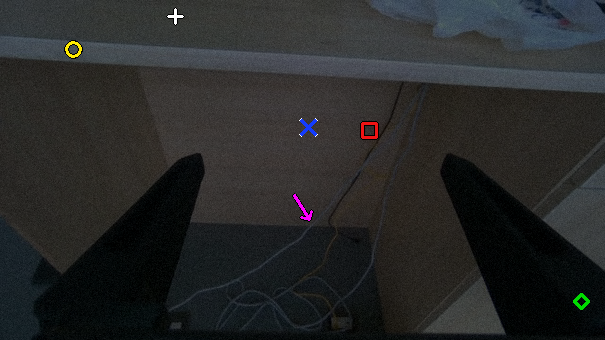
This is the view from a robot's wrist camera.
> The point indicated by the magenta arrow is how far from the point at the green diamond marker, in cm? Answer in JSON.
{"value_cm": 118}
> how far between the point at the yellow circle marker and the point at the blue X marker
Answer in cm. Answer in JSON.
{"value_cm": 73}
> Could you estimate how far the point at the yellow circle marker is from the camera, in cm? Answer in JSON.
{"value_cm": 22}
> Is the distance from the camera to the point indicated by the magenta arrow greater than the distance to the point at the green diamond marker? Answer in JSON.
{"value": true}
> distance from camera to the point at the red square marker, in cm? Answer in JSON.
{"value_cm": 93}
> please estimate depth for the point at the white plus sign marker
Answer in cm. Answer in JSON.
{"value_cm": 27}
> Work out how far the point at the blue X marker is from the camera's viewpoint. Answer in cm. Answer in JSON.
{"value_cm": 93}
